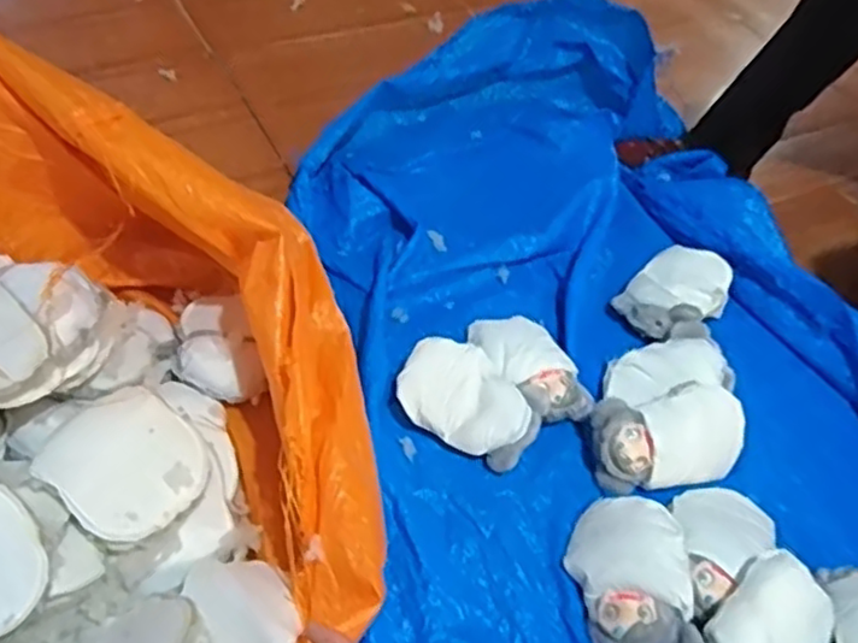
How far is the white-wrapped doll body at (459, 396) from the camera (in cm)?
97.4
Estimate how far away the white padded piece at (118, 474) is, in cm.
80.8
